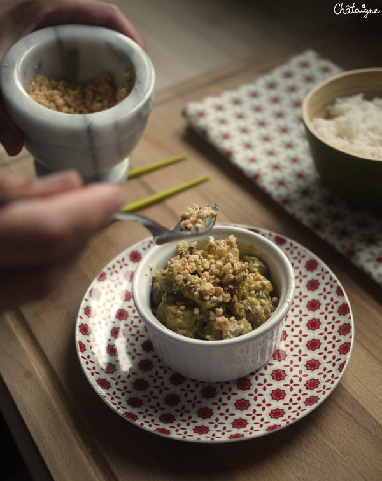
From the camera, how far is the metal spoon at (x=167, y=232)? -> 17.6 inches
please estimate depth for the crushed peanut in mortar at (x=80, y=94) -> 22.9 inches
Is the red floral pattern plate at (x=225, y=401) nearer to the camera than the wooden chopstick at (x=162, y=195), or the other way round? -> the red floral pattern plate
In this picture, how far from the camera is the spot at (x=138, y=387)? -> 18.4 inches
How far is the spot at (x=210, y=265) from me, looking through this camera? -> 18.3 inches
